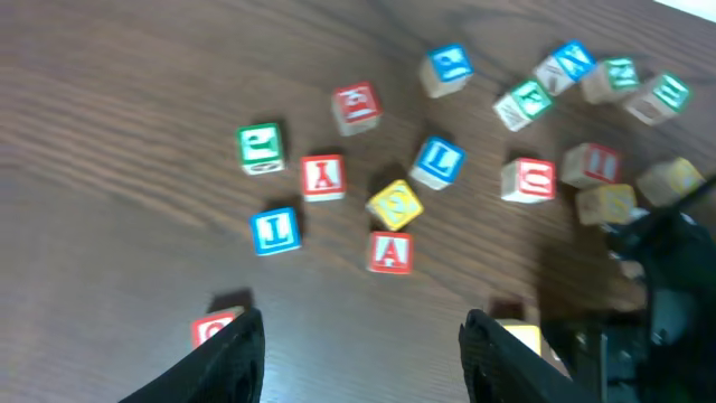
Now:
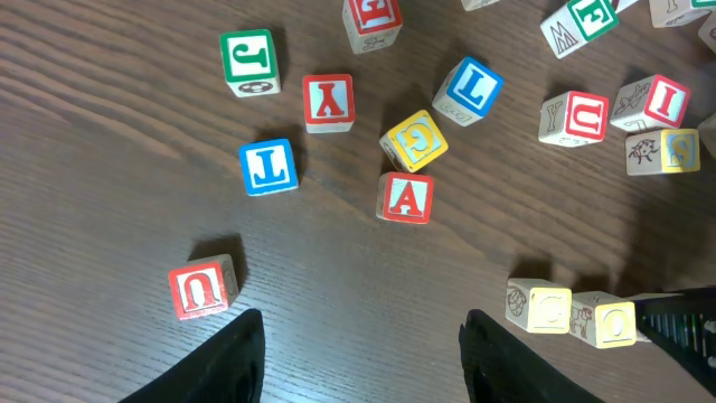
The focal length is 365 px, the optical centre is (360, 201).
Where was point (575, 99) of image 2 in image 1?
[524, 165]
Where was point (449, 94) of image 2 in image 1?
[420, 166]
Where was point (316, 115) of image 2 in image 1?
[313, 188]
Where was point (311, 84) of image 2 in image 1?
[308, 163]
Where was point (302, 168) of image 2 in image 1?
[303, 231]
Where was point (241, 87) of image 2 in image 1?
[253, 168]
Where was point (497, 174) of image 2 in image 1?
[468, 228]
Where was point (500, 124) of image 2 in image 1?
[468, 187]
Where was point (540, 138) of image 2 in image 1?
[503, 196]
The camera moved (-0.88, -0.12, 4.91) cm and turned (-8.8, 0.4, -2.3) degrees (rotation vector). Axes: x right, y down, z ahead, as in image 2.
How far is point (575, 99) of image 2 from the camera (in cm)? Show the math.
Match in image 1: (524, 165)
Lens distortion: small
Without the rotation = (524, 165) rotated by (8.8, -0.4, 2.3) degrees = (528, 114)
Disparity in x = 528 - 575 = -47 px
Pixels from centre = 528 - 360 = 168 px
Depth = (focal length · move right - pixels from centre · move ahead) / disparity = (365 · (-0.88) - 168 · 4.91) / (-47) = (-321.2 - 824.88) / (-47) = -1146.08 / (-47) = 24.4 cm
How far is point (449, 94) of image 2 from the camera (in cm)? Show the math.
Match in image 1: (420, 166)
Lens distortion: small
Without the rotation = (420, 166) rotated by (8.8, -0.4, 2.3) degrees = (421, 111)
Disparity in x = 421 - 449 = -28 px
Pixels from centre = 421 - 360 = 61 px
Depth = (focal length · move right - pixels from centre · move ahead) / disparity = (365 · (-0.88) - 61 · 4.91) / (-28) = (-321.2 - 299.51) / (-28) = -620.71 / (-28) = 22.2 cm
